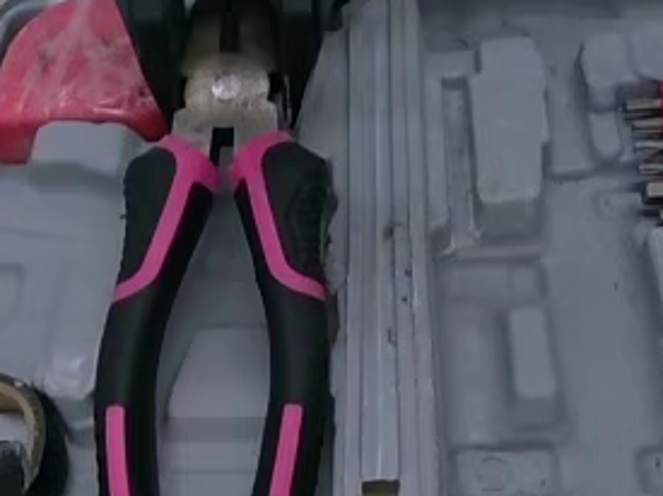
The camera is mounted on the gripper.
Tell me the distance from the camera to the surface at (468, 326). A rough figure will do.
~0.23 m
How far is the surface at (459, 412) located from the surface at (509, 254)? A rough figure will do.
~0.05 m
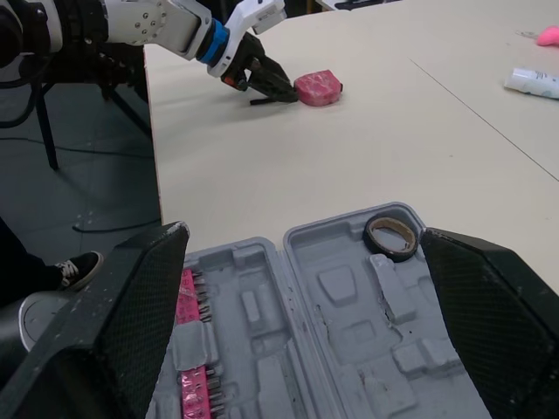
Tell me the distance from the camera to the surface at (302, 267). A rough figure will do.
~0.29 m
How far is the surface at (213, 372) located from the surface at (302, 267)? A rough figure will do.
~0.11 m
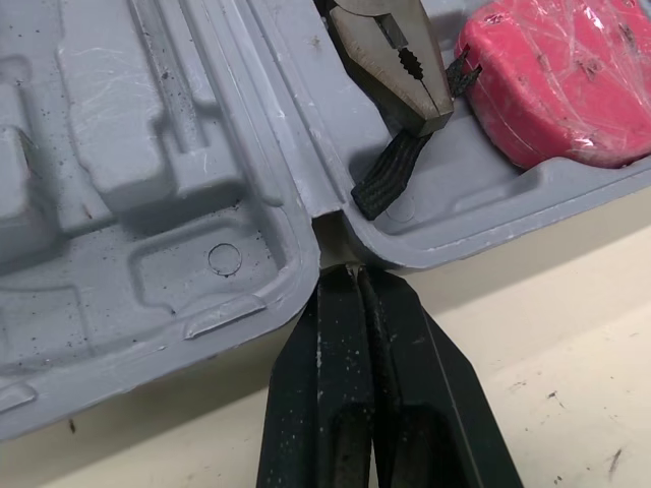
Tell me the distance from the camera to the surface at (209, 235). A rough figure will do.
~0.09 m
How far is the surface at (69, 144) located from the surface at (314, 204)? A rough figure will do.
~0.06 m
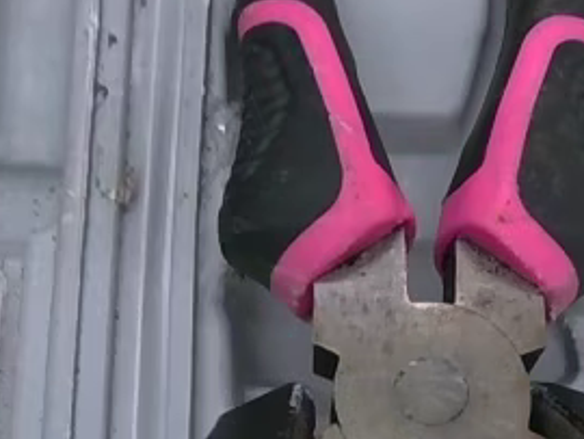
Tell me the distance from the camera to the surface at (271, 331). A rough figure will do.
~0.13 m
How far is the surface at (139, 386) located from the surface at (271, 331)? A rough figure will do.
~0.02 m
